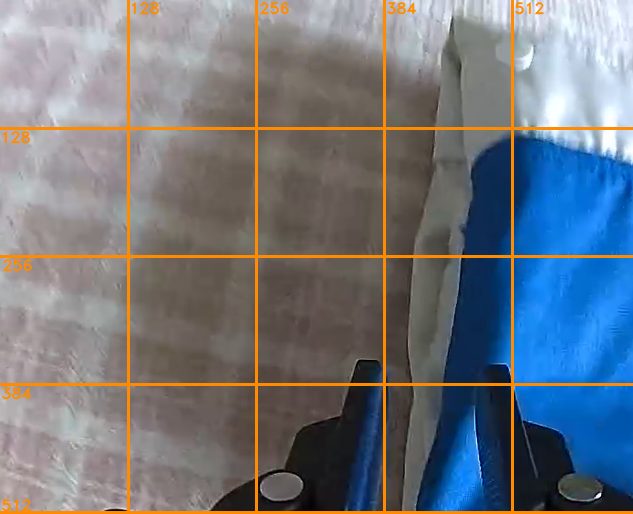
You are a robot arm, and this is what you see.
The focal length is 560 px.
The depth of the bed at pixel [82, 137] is 22.0 centimeters.
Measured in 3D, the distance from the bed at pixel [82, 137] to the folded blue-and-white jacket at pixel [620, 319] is 21.7 centimeters.
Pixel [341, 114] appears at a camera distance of 24.2 centimeters.
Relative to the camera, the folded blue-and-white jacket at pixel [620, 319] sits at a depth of 16.3 centimeters.
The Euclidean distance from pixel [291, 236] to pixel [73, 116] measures 11.0 centimeters.
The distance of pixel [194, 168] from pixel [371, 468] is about 15.7 centimeters.
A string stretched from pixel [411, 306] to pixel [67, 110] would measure 16.7 centimeters.
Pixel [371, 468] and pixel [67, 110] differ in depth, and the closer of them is pixel [371, 468].
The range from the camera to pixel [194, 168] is 21.8 centimeters.
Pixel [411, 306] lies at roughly 19.9 centimeters from the camera.
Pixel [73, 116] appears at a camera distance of 22.4 centimeters.
